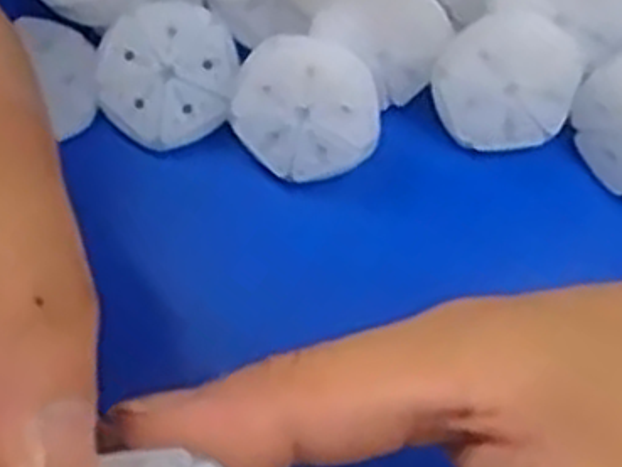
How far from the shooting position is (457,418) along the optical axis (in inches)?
7.57

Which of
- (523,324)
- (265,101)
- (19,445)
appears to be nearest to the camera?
(19,445)

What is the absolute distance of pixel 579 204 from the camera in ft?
1.009

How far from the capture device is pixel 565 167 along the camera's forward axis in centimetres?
30.7

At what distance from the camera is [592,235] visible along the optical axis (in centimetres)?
30.8

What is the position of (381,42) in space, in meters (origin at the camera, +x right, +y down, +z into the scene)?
(0.018, -0.049, 0.294)

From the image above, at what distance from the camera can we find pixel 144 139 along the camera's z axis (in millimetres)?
304

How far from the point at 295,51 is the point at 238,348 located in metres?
0.080

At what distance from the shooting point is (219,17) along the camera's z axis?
1.002 ft

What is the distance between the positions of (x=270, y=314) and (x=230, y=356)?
15 mm

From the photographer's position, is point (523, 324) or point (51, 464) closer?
point (51, 464)

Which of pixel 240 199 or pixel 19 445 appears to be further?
pixel 240 199

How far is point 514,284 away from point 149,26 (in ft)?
0.390

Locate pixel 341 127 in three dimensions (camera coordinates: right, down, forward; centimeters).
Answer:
(0.8, -2.7, 29.1)

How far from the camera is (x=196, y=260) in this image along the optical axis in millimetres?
306

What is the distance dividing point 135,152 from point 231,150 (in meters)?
0.025

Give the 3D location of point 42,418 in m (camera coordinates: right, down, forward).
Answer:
(-0.040, 0.027, 0.172)

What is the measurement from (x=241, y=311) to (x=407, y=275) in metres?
0.045

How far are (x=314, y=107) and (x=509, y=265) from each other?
0.069m

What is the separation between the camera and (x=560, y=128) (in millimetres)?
302

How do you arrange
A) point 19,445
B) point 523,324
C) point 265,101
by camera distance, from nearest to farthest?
1. point 19,445
2. point 523,324
3. point 265,101

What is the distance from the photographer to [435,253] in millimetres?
310
